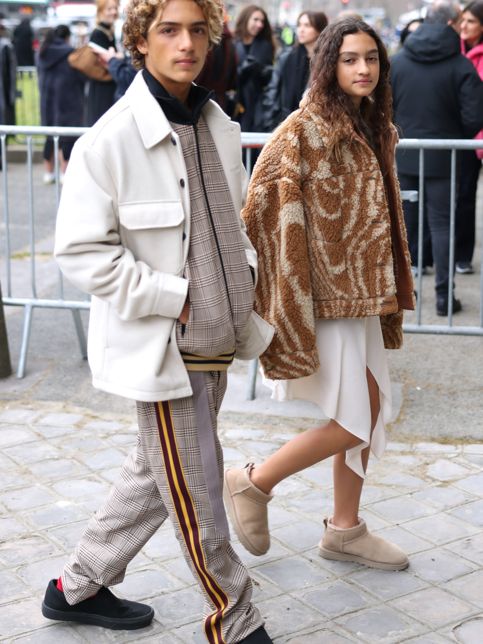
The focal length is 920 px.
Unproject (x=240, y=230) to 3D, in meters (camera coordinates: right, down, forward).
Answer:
(0.00, -0.27, 2.71)

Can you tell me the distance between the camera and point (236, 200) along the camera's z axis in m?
2.74

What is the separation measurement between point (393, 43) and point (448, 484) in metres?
46.1

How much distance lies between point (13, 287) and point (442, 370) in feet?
11.3

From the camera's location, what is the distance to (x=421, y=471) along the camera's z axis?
4236 millimetres

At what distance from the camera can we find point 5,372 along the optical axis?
215 inches

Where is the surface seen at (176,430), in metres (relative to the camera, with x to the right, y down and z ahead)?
(-0.18, 0.31, 2.61)

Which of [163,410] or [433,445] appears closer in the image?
[163,410]

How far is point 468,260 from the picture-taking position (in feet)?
24.9

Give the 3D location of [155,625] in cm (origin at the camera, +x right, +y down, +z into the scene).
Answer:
(-29, 100, 305)

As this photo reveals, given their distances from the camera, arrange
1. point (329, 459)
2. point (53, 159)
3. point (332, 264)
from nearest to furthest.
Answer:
point (332, 264) → point (329, 459) → point (53, 159)

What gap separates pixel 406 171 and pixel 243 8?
3.68 metres

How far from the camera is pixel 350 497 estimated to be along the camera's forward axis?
3390 millimetres

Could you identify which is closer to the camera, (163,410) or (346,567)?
(163,410)

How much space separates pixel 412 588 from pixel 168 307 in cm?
150

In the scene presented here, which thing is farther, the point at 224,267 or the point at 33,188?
the point at 33,188

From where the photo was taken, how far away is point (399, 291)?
10.8 feet

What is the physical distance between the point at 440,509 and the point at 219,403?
59.4 inches

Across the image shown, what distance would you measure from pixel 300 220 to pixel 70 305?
2.68 m

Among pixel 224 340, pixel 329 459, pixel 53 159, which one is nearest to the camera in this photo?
pixel 224 340

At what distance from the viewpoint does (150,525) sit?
2902 millimetres

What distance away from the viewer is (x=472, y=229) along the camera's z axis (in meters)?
7.51

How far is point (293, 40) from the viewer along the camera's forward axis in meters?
20.1
